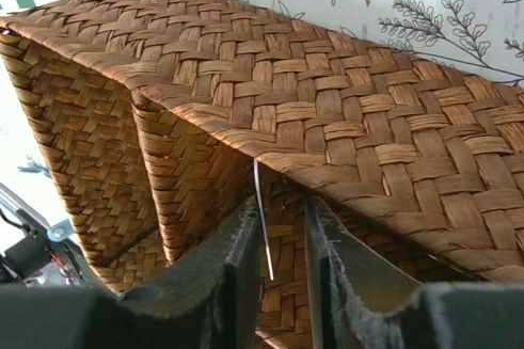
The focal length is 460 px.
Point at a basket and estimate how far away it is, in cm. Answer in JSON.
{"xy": [493, 185], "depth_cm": 11.9}
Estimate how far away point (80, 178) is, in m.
0.280
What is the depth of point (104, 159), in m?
0.289
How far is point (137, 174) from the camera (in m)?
0.317
